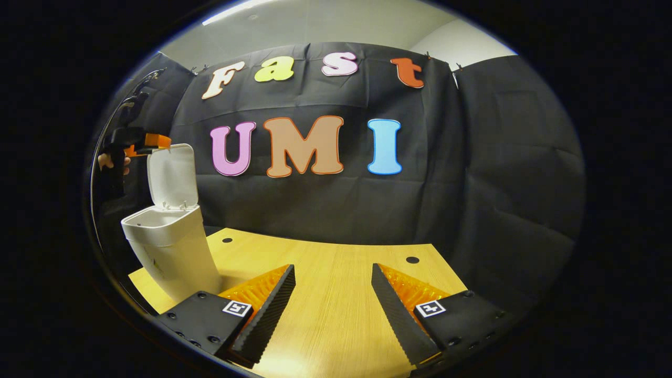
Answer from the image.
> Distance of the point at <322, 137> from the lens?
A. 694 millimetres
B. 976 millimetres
A.
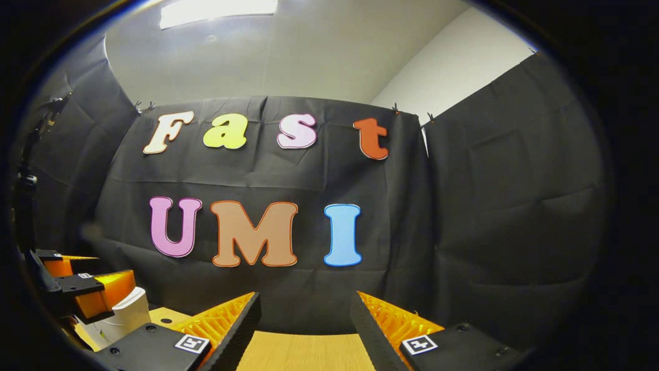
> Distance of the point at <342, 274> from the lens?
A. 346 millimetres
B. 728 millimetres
B.
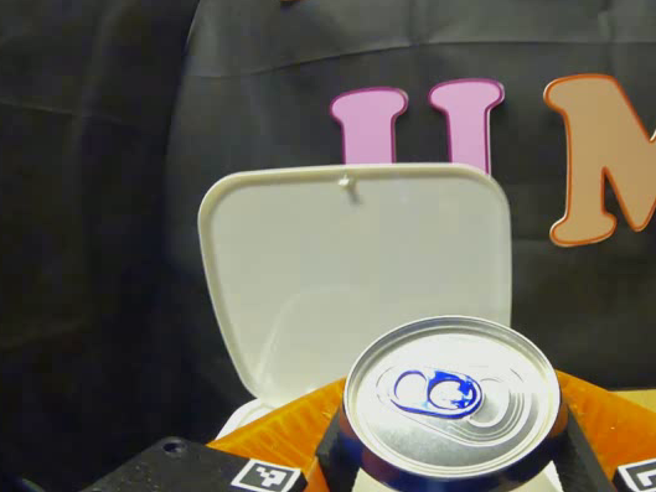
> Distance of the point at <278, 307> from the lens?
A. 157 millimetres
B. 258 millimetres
B.
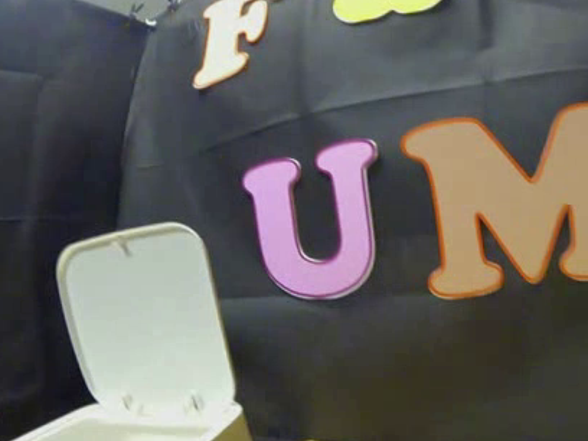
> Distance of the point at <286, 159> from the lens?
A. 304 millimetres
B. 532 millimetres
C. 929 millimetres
C.
